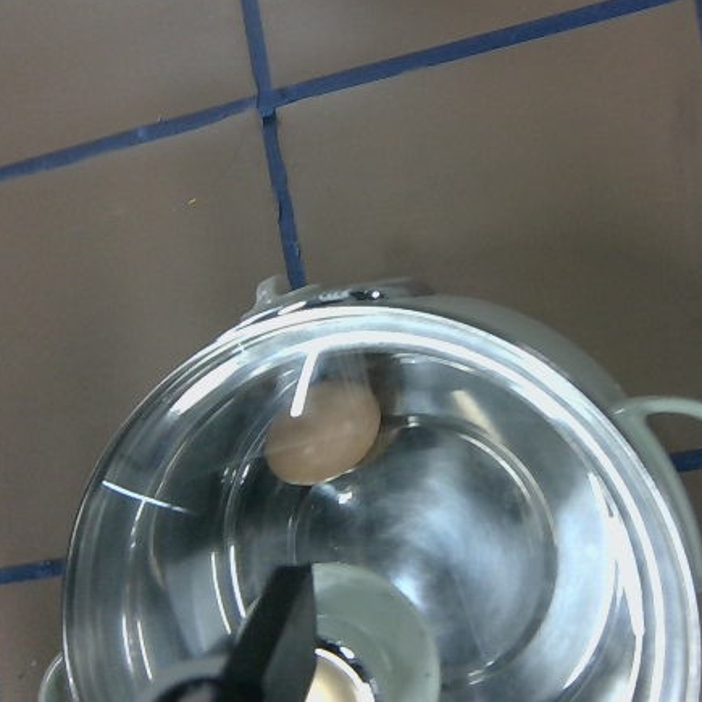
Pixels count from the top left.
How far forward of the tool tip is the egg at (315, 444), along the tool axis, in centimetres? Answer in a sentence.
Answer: The approach-axis offset between the TCP and the egg at (315, 444) is 18.4 cm.
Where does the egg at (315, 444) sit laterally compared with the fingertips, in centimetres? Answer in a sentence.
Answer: I need to move sideways to line up with the egg at (315, 444), and the move is 7.8 cm left.
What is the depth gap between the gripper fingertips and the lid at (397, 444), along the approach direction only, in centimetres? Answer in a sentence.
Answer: Along the tool axis, the lid sits beyond the tool tip by 20.2 cm.
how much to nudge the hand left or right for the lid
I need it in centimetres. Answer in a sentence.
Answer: In the left-right direction, the lid is displaced from the claw by 4.2 cm left.
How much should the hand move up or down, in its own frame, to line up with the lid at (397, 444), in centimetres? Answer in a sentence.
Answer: The up/down move of the end effector in its own frame that lines it up with the lid at (397, 444) is 2.3 cm down.
